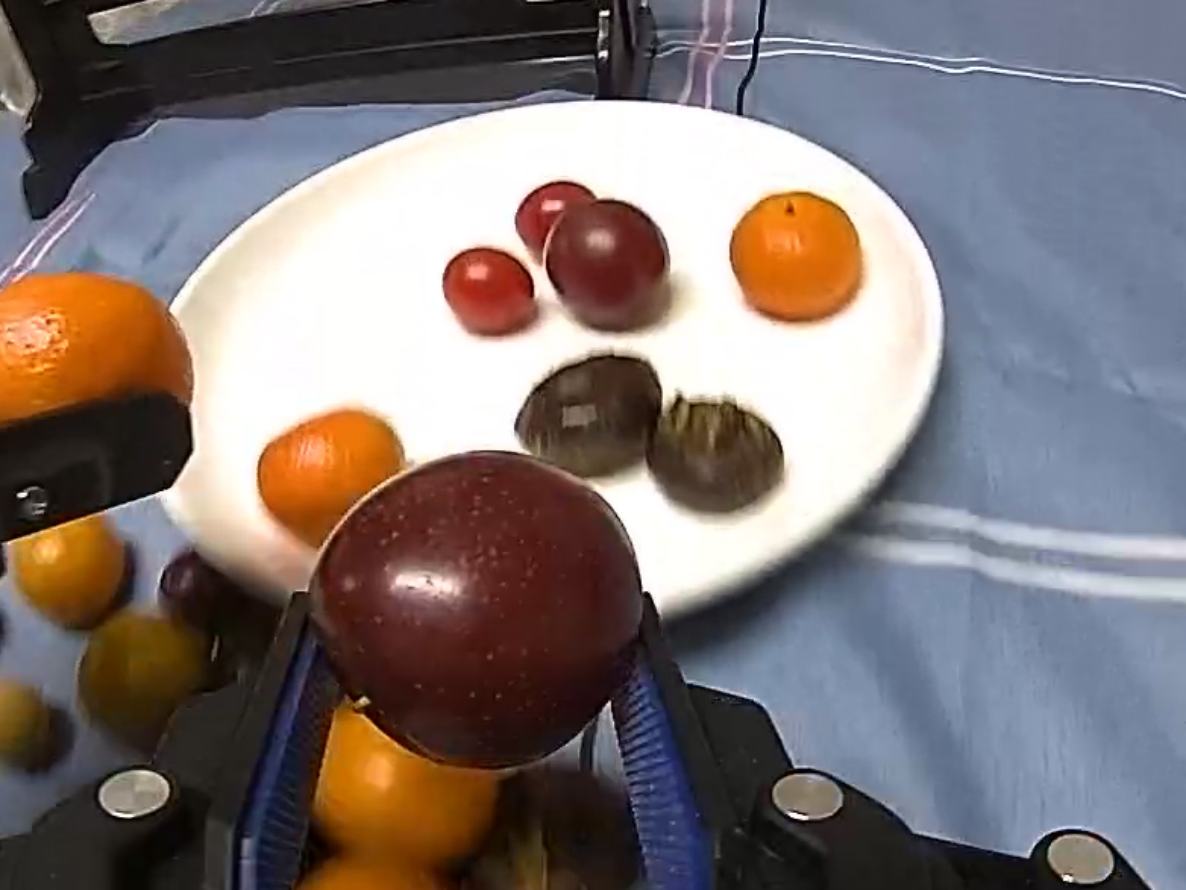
If the image were flipped top to bottom before planning, on which side, right or left, would the larger orange at (52,340) appear?
left

Is the sign of range_to(the larger orange at (52,340)) minus range_to(the dark brown fruit at (716,455)) negative or positive?
negative

If someone named the wrong side of the larger orange at (52,340) for the dark brown fruit at (716,455) from the camera's view, which side would the error say: right or left?
left

